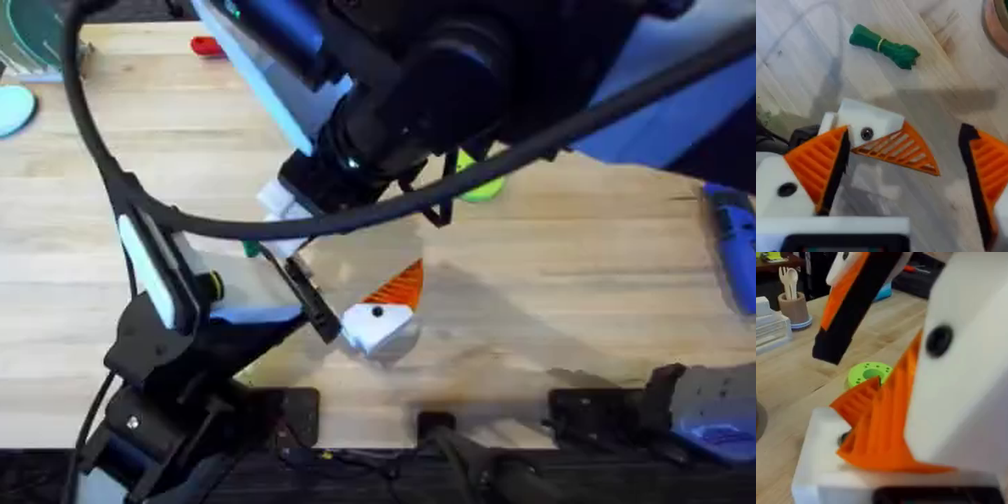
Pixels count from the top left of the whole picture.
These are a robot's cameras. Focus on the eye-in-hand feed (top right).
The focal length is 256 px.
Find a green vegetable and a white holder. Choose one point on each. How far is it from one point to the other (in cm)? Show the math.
Green vegetable: at (884, 47), depth ≈ 35.0 cm
White holder: at (866, 124), depth ≈ 20.4 cm
Difference in the image plane ≈ 10.3 cm
Depth difference = 35.0 − 20.4 = 14.6 cm
Total distance = √(difference in the image plane² + depth difference²) = √(10.3² + 14.6²) = 17.9 cm
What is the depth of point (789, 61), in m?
0.38
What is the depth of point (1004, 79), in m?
0.37
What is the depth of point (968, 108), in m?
0.38
